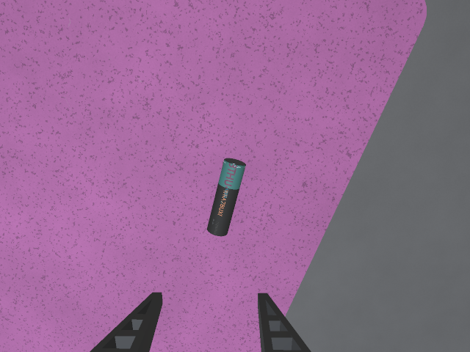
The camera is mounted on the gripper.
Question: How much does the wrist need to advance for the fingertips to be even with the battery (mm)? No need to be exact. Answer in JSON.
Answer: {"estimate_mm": 78}

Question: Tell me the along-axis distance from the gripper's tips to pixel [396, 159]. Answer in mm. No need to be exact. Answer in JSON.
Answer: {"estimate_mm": 94}

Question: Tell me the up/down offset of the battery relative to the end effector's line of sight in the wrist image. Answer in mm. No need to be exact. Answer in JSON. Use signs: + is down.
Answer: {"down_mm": -11}

